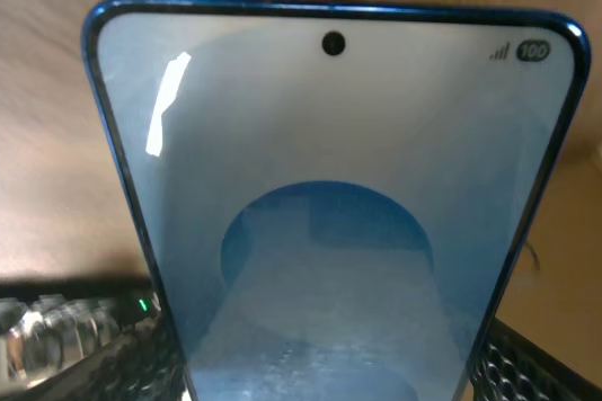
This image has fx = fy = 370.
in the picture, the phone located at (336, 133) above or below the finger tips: Above.
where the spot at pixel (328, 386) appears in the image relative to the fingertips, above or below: Below.
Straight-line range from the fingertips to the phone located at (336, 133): 5.7cm.
